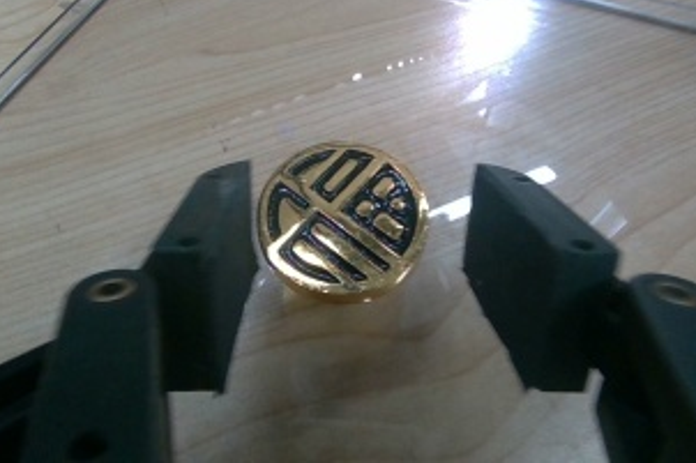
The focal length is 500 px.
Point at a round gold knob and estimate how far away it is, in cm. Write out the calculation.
Position in the image: (344, 219)
Endpoints: (260, 210), (424, 233)
Apparent span = √((424 - 260)² + (233 - 210)²) = 166 px
Real span ≈ 3.1 cm
Distance = focal length · real span / apparent span = 500 · 3.1 / 166 = 9.3 cm
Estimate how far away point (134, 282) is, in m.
0.070
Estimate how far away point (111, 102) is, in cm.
15.7
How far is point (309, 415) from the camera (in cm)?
10.8
